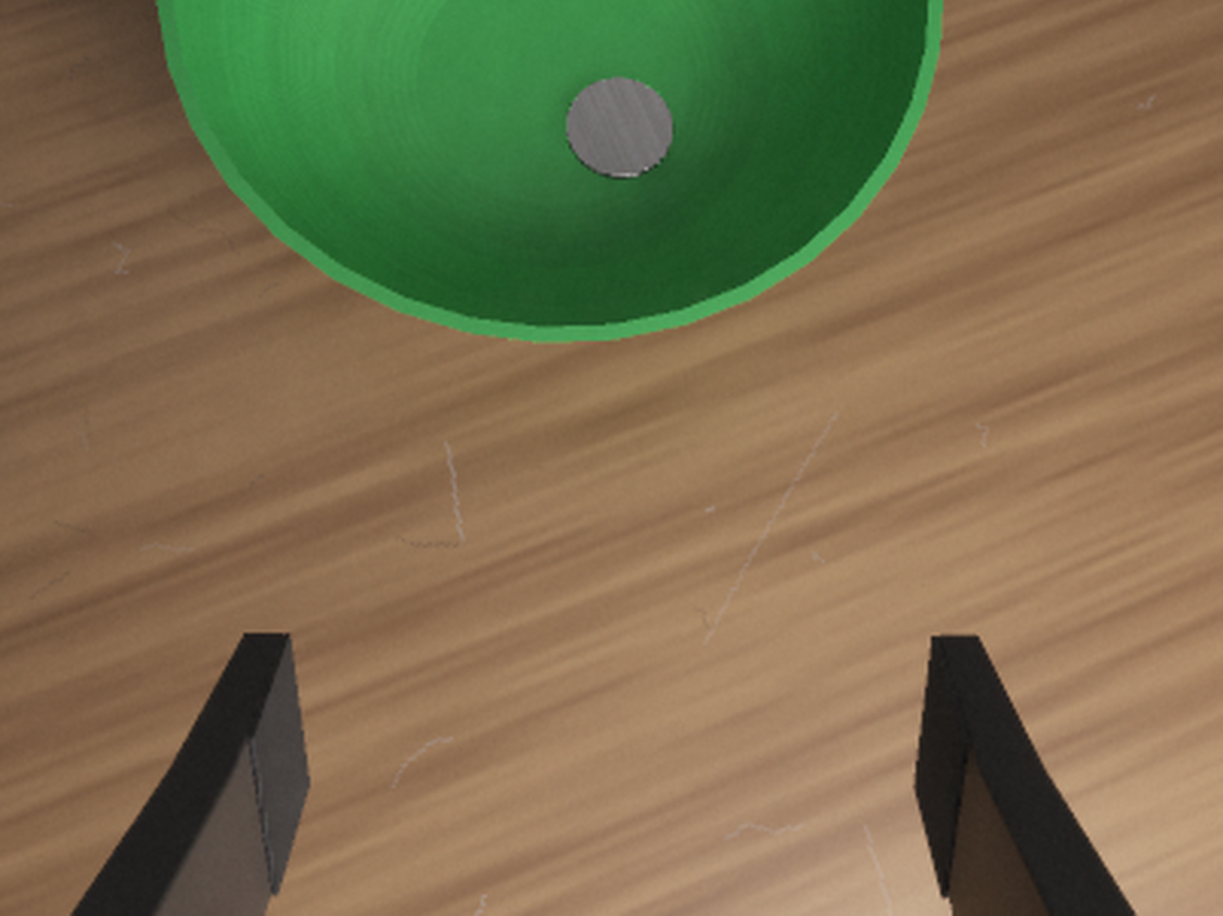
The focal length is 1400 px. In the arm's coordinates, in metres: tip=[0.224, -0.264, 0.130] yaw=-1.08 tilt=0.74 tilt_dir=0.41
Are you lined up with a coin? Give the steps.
Coin: pixel (619, 129)
Spot straight below the gripper: (569, 731)
Offset right in the image ~ 0.010 m
Offset up in the image ~ 0.136 m
Image right, in the arm's axes = (cos(yaw), sin(yaw)) = (cos(-1.08), sin(-1.08)) = (0.471, -0.882)
Image up, in the arm's axes = (-sin(yaw), cos(yaw)) = (0.882, 0.471)
Move = offset right * image right + offset up * image up = 0.010 * (0.471, -0.882) + 0.136 * (0.882, 0.471) = (0.125, 0.055) m
Target = tip + move = (0.224, -0.264) + (0.125, 0.055) = (0.349, -0.209) m
Length of the move = sqrt(0.125**2 + 0.055**2) = 0.137 m
Lined up (within 0.02 m)? 0.137 >= 0.02, so no
